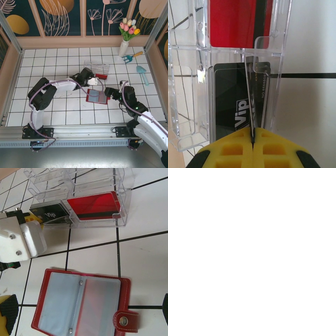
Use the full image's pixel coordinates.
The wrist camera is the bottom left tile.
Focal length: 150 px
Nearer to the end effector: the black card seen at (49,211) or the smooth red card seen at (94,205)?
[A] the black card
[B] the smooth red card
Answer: B
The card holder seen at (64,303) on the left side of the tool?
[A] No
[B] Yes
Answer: B
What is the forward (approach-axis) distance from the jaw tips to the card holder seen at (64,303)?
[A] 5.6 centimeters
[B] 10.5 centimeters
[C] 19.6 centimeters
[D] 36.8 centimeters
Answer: B
